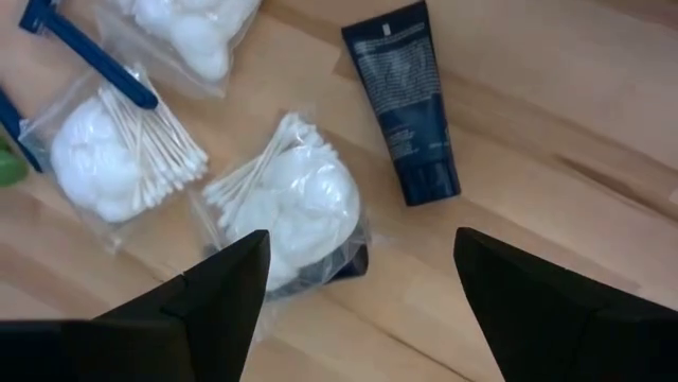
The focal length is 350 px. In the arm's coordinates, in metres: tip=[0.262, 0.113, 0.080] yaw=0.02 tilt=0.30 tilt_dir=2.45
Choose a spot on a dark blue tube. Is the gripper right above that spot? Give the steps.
Dark blue tube: pixel (389, 42)
Where the gripper would land: (393, 196)
Gap right in the image ≈ -0.004 m
Gap up in the image ≈ 0.083 m
Image right, in the arm's axes = (cos(yaw), sin(yaw)) = (cos(0.02), sin(0.02)) = (1.000, 0.020)
Image up, in the arm's axes = (-sin(yaw), cos(yaw)) = (-0.020, 1.000)
Move = gap right · image right + gap up · image up = -0.004 · (1.000, 0.020) + 0.083 · (-0.020, 1.000) = (-0.006, 0.083) m
Target = tip + move = (0.262, 0.113) + (-0.006, 0.083) = (0.256, 0.196) m
Distance to move = √((-0.006)² + 0.083²) = 0.083 m
Lined up (within 0.02 m)? 0.083 ≥ 0.02, so no
